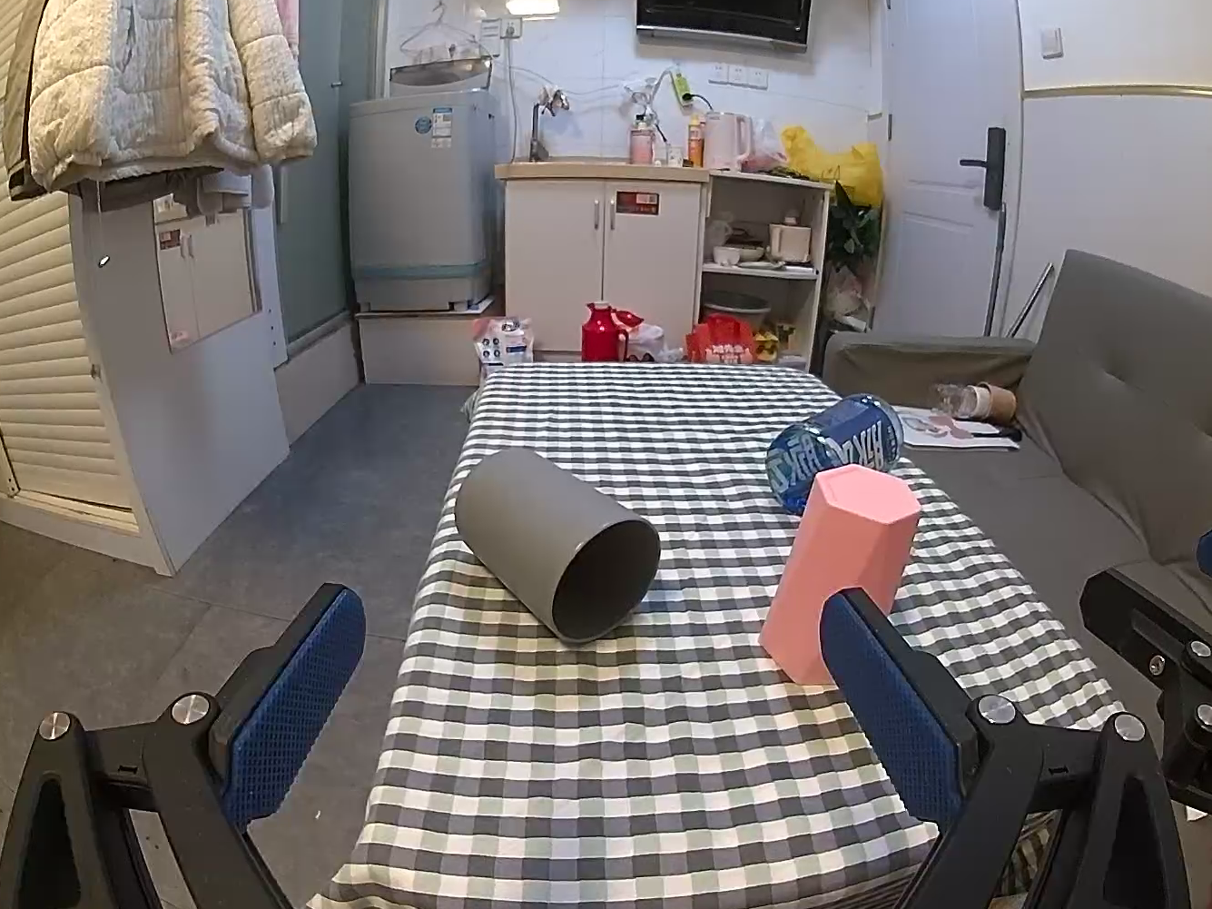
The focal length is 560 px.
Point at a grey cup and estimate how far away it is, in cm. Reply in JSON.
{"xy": [557, 542], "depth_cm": 25.0}
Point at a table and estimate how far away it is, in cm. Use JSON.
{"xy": [657, 792], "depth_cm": 19.2}
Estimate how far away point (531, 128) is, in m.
2.066
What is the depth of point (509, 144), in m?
2.077
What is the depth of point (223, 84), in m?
0.714
